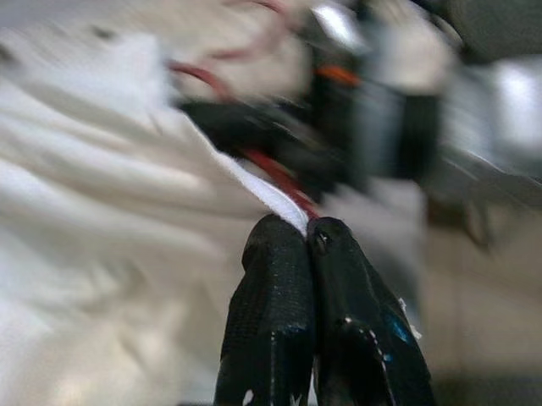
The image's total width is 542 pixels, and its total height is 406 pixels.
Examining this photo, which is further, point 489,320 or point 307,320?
point 489,320

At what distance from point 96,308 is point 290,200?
0.391ft

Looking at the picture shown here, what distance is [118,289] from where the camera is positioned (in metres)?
0.158

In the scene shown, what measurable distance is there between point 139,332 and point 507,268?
976 mm

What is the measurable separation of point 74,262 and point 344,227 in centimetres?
13.4

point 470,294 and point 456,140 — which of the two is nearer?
point 456,140

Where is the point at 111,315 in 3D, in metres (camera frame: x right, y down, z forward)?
(-0.075, 0.053, 0.160)

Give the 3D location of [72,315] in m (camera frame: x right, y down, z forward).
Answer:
(-0.094, 0.053, 0.161)

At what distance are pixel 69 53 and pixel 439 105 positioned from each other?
1.484 feet

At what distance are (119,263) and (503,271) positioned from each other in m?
0.986

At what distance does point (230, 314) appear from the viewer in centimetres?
6.6

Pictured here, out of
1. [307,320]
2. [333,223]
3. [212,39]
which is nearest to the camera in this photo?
[307,320]

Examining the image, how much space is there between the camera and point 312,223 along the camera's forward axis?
8.5 centimetres

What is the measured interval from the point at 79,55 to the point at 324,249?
1.570 feet

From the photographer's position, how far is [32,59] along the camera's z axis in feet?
1.347

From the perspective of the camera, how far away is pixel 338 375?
0.198ft

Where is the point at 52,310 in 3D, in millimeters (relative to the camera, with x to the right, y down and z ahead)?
(-104, 51, 162)

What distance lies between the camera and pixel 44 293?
0.526ft

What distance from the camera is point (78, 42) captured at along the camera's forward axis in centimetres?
45.0

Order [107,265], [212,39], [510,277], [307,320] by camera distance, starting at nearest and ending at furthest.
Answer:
[307,320]
[107,265]
[212,39]
[510,277]

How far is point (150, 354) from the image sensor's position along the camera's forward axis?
0.156 meters

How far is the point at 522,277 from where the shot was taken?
0.856m

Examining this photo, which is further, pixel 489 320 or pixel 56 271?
pixel 489 320
